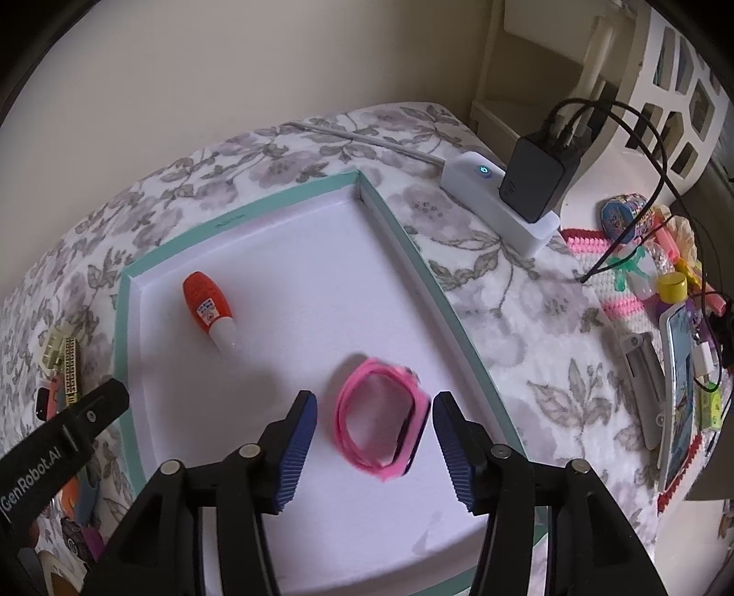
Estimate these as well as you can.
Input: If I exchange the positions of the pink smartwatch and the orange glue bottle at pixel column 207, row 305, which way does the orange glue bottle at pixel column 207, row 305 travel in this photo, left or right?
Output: right
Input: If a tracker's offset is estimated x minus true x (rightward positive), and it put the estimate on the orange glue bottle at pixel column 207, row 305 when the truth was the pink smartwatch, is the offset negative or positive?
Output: negative
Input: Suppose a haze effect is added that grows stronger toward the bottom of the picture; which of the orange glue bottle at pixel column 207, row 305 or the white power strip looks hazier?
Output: the orange glue bottle
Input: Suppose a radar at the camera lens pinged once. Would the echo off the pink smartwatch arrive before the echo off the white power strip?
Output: yes
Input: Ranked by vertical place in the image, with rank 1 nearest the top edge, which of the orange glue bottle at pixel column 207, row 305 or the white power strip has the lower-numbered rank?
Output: the white power strip
